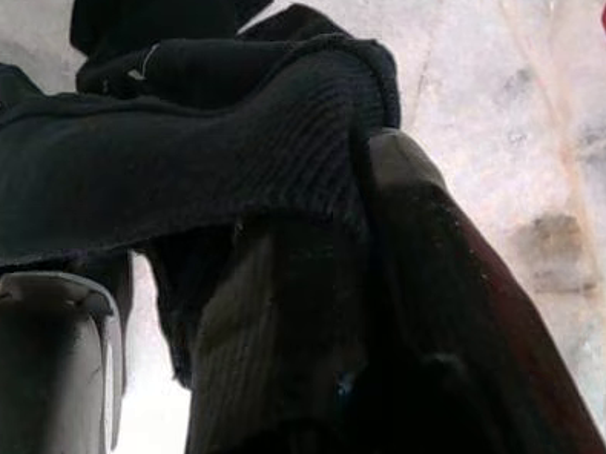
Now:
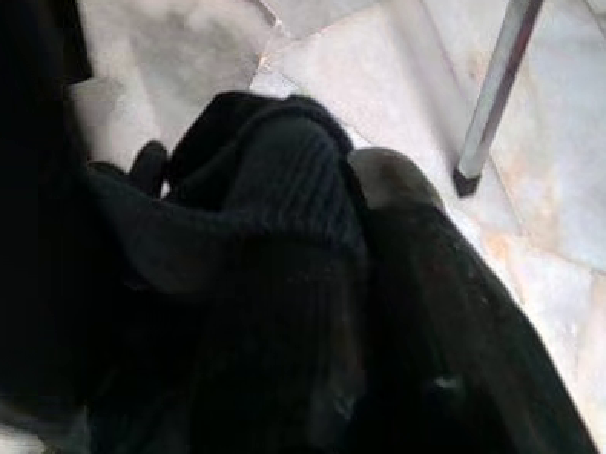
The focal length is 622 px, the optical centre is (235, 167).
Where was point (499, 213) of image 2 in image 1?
out of view
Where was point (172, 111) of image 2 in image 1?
out of view
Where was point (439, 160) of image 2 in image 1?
out of view
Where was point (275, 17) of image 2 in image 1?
out of view
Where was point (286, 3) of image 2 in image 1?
out of view
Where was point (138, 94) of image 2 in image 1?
out of view
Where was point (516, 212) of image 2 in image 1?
out of view
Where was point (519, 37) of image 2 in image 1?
out of view
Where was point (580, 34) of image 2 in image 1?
out of view
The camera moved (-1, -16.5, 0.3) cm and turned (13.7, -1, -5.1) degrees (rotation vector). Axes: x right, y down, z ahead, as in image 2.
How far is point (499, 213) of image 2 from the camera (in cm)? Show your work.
Same point in image 1: out of view, so can't triangulate
Depth ~ 70.8 cm
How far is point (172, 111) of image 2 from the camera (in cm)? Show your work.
Same point in image 1: out of view, so can't triangulate
Depth ~ 65.7 cm
